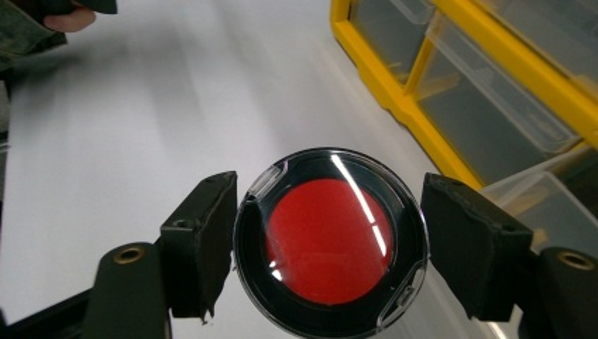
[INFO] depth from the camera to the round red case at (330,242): 8.1 cm
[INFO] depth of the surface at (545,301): 5.8 cm
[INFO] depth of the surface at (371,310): 7.5 cm
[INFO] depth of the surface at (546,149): 16.3 cm
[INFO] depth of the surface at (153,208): 24.4 cm
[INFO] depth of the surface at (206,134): 28.2 cm
